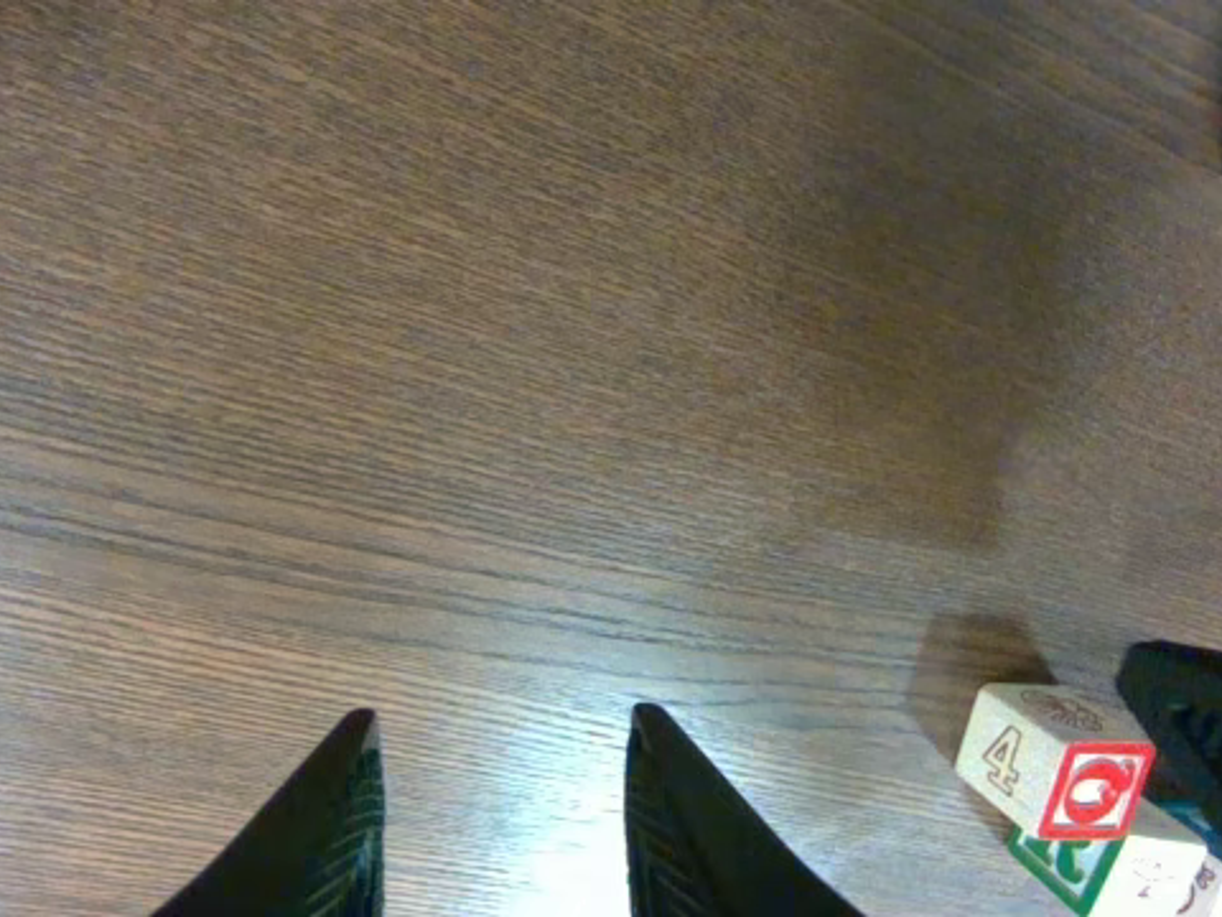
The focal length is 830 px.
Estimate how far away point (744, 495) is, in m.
0.21
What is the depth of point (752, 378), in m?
0.20
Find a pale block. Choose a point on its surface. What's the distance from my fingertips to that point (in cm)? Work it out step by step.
Where the fingertips would meet: at (502, 753), depth: about 9.5 cm
Pale block: at (1055, 755), depth: about 21.5 cm
Forward = object depth - fingertip depth = 21.5 - 9.5 = 12.0 cm
Right of the fingertips: about 14.4 cm
Down from the fingertips: about 4.4 cm
Total distance = sqrt(forward^2 + right^2 + down^2) = sqrt(12.0^2 + 14.4^2 + 4.4^2) = 19.3 cm
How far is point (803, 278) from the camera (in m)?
0.20
